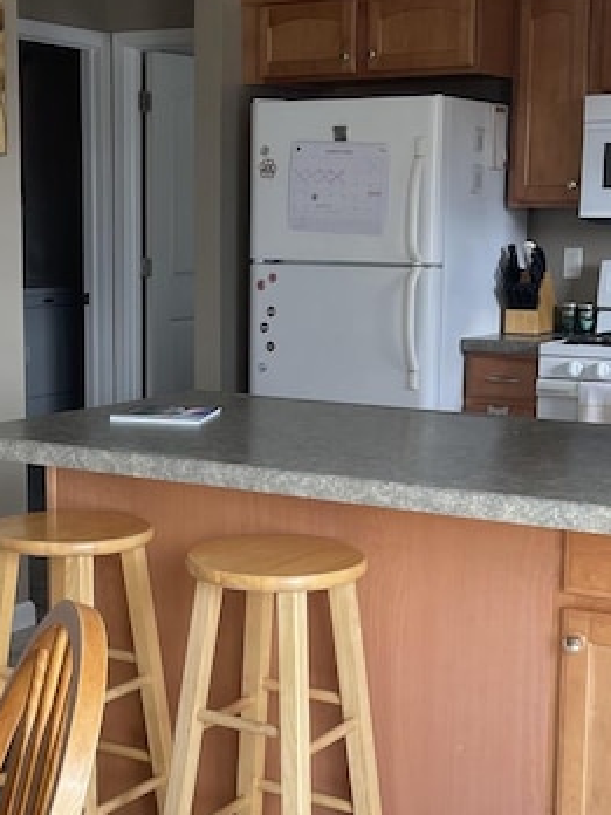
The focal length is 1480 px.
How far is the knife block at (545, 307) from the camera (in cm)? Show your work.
Endpoints: (548, 272), (548, 337)
True size ≈ 22.8 cm
Size in the image = 337 − 272 = 65 px
Distance = focal length × true size / size in the image = 1480 × 22.8 / 65 = 519.1 cm
